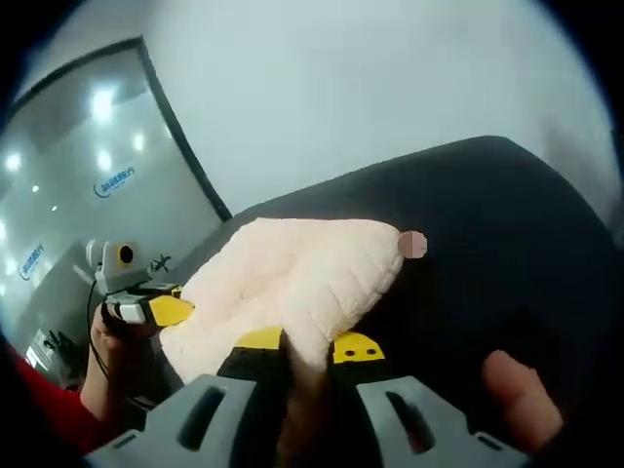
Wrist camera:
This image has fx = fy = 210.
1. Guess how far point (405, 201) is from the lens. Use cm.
28.4 centimeters
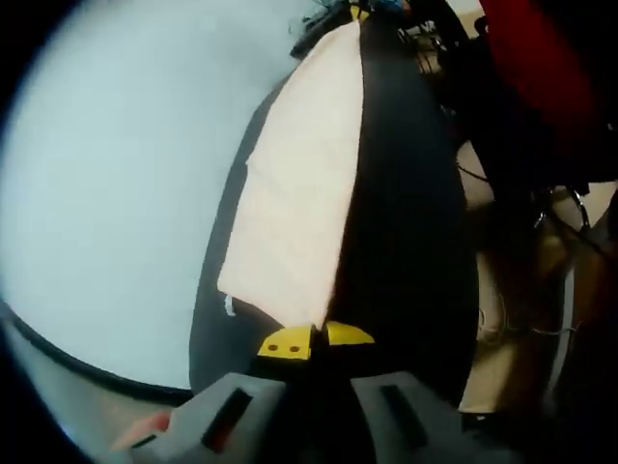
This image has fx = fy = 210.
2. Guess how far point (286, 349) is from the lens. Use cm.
8.4 centimeters
